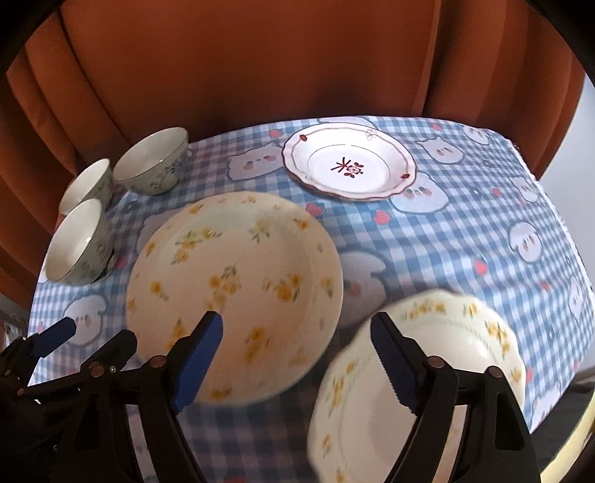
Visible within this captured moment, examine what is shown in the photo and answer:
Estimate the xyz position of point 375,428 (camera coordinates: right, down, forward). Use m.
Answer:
(0.064, 0.139, 0.135)

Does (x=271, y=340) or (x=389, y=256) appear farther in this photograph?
(x=389, y=256)

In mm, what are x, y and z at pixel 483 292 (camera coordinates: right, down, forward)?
(213, 43, 191)

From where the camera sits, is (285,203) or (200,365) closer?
(200,365)

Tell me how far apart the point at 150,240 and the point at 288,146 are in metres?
0.206

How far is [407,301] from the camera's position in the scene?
0.160 meters

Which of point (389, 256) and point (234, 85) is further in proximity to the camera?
point (234, 85)

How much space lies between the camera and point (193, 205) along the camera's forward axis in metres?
0.229

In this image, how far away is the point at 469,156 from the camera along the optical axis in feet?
1.056

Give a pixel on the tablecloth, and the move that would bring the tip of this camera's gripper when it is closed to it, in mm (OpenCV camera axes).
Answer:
[465,242], offset (210, -52, 99)

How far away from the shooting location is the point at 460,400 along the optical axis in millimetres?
55

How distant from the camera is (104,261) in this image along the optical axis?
206mm

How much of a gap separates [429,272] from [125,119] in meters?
0.516

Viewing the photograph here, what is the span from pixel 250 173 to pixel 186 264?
15.9cm

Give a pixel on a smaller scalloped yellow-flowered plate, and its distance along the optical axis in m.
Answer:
(378, 405), 0.145 m

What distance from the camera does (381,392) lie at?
0.150m

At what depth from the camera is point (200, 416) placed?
15.1 centimetres

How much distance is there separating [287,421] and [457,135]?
572 mm

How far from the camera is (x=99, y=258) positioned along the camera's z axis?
0.626 feet

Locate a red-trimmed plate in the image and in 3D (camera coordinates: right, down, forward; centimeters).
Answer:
(350, 164), at (7.5, -12.5, 29.2)
